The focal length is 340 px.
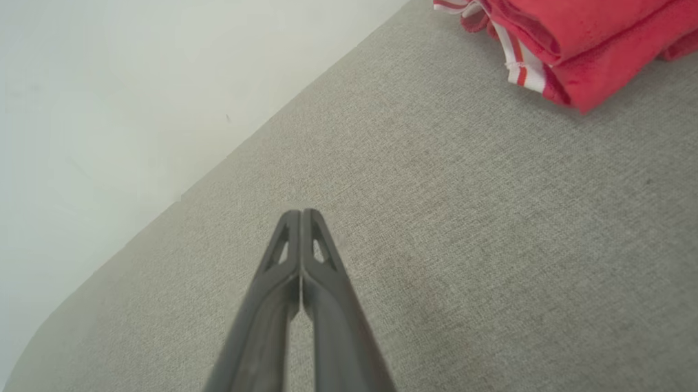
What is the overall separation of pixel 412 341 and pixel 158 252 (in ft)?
1.043

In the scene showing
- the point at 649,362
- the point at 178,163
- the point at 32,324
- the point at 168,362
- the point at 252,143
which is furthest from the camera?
the point at 32,324

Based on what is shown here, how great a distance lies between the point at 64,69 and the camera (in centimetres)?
48.3

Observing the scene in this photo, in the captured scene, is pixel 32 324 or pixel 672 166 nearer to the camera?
pixel 672 166

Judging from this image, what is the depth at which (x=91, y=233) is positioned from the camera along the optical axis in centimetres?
64.0

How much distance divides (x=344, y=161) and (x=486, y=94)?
0.339 feet

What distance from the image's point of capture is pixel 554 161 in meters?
0.173

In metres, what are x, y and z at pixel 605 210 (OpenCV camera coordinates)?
(0.106, 0.006, 0.149)

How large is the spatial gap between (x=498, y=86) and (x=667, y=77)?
0.258ft

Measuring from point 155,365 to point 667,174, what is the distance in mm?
325

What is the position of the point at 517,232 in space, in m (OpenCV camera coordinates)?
(0.076, 0.017, 0.162)

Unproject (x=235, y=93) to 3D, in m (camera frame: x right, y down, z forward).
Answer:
(-0.197, -0.178, 0.572)

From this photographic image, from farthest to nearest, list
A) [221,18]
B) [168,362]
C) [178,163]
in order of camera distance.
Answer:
[178,163] > [221,18] > [168,362]

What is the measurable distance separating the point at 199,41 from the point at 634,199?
565 millimetres

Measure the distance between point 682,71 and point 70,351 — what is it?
0.548 metres

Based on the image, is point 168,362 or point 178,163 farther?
point 178,163

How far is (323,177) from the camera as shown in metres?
0.262

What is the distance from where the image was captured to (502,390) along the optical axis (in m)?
0.132

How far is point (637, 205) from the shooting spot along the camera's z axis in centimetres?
14.4

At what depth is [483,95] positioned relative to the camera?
0.224 meters

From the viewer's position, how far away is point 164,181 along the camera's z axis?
0.624m

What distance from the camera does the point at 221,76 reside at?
0.552 metres
